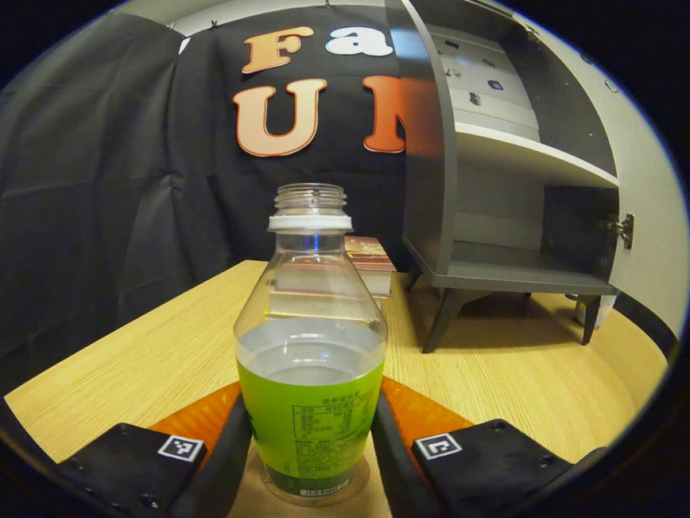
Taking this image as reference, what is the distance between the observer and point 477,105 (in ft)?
1.538

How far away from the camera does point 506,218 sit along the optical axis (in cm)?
50.6

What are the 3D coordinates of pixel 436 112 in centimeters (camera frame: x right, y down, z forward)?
(12.3, -20.9, 25.8)

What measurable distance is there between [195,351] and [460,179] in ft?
2.001

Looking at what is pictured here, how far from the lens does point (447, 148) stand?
0.244 meters

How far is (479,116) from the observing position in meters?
0.478

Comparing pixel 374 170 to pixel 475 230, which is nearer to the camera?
pixel 475 230

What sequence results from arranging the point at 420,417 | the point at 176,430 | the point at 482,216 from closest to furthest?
1. the point at 176,430
2. the point at 420,417
3. the point at 482,216

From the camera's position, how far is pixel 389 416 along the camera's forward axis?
94 millimetres

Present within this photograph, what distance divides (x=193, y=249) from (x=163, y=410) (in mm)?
755

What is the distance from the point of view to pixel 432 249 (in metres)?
0.301

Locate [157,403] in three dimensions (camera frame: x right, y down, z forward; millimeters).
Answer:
(-186, 171, 166)

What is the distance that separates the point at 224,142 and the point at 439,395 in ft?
3.104

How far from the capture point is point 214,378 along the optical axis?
233mm

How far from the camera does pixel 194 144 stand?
70.2cm

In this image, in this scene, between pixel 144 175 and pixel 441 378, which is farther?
pixel 144 175

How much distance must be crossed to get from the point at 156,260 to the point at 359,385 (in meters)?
0.861

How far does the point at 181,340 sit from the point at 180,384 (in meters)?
0.102

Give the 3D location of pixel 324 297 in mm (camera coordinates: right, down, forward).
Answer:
(-8, 17, 96)

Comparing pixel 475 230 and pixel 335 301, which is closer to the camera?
pixel 335 301

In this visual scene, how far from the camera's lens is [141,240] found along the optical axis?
616 mm

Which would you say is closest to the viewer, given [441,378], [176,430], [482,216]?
[176,430]

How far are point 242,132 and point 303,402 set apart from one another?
2.865 feet
